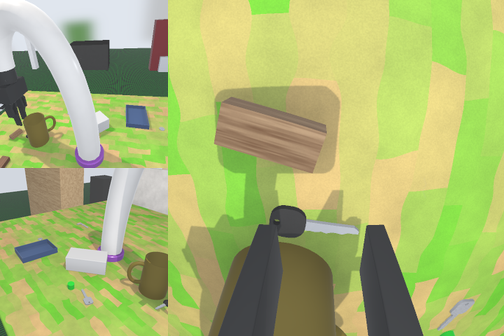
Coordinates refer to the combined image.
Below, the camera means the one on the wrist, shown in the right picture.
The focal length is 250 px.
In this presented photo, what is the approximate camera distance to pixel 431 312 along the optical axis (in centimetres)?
19.0

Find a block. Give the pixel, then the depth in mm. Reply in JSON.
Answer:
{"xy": [269, 133], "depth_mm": 97}

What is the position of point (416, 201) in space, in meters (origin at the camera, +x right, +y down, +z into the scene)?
(0.044, 0.018, 0.132)

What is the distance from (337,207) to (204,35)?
10.7 cm

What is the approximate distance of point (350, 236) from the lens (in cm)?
13.9

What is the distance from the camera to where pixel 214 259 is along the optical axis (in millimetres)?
143

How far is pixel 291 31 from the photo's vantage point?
91 millimetres

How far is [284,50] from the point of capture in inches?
3.71

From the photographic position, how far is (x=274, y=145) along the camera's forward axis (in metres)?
0.099

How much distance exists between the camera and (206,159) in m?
0.113

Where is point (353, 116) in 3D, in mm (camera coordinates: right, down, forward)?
(8, -23, 109)

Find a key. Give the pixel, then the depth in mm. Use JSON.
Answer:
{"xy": [299, 223], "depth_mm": 129}

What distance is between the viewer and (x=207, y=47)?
9.0 centimetres
